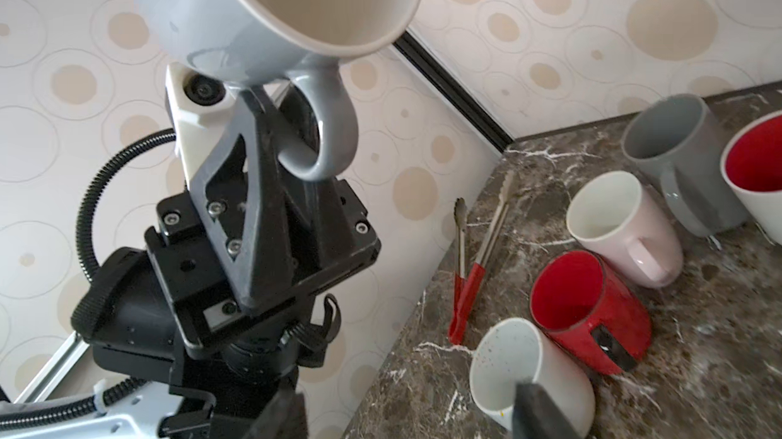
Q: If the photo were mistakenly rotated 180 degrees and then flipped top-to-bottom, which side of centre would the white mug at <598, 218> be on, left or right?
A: left
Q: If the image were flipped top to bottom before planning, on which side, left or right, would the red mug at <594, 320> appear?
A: right
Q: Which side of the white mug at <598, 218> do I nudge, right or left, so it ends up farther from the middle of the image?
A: left
